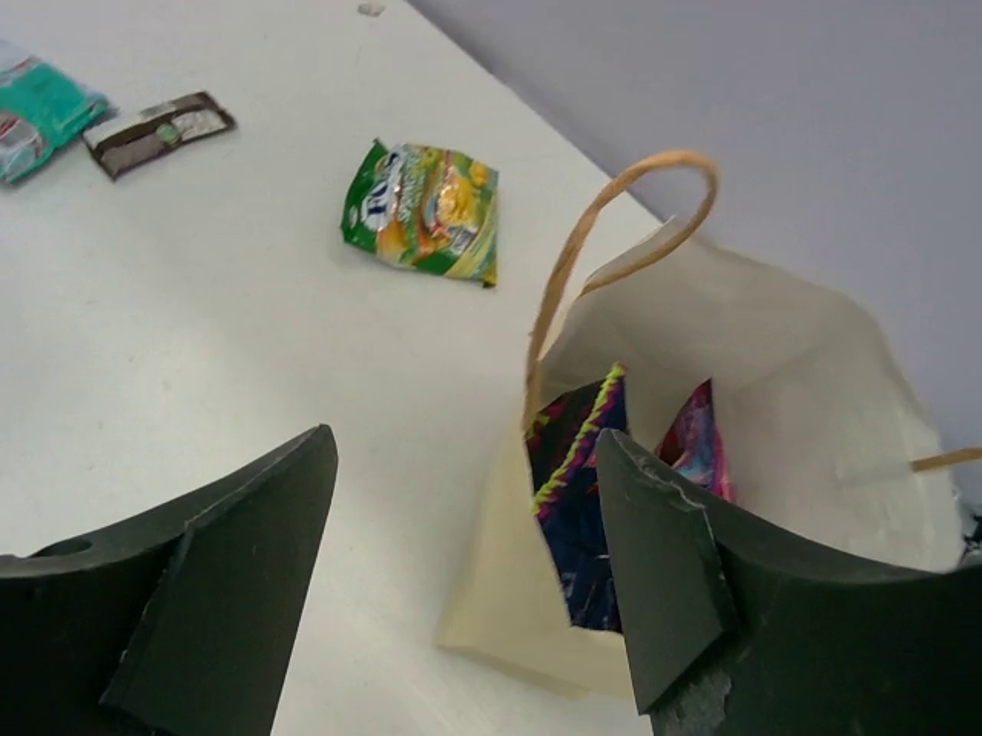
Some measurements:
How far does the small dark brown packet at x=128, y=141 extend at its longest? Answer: 5.0 inches
